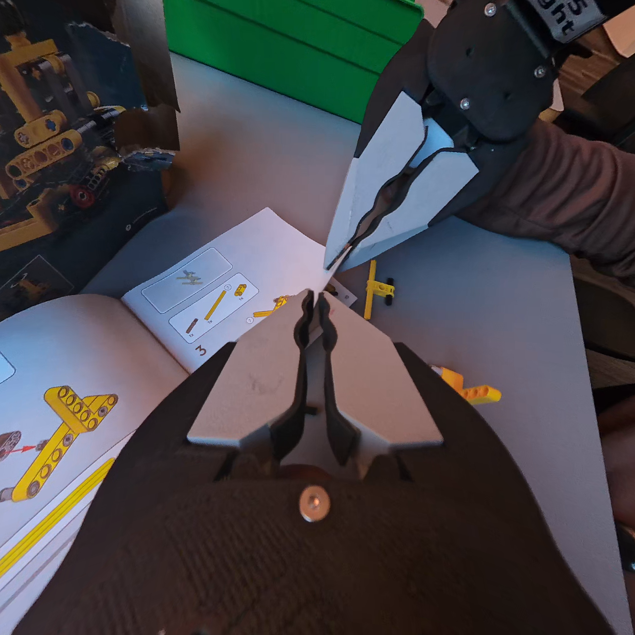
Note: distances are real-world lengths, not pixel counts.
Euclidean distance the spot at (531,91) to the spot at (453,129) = 0.038 m.
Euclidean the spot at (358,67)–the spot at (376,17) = 0.037 m.
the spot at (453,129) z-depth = 0.157 m.
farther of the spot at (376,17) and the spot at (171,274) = The spot at (376,17).
